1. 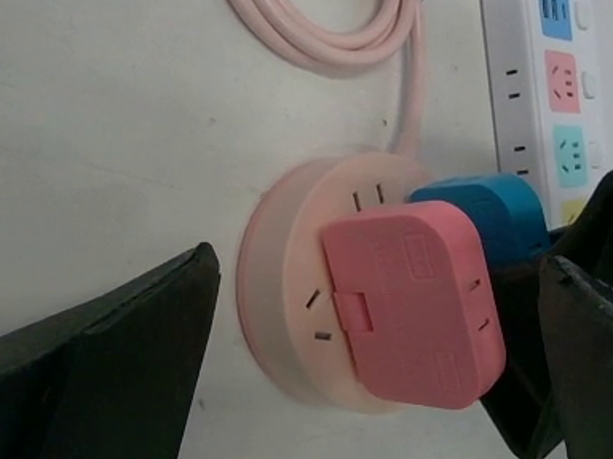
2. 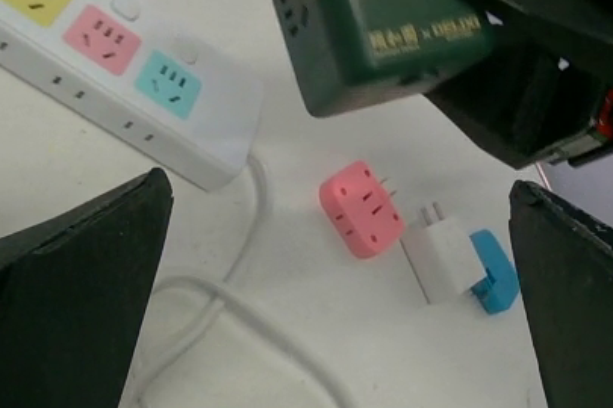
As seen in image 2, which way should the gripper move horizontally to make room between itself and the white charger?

left

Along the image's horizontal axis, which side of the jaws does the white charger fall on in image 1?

right

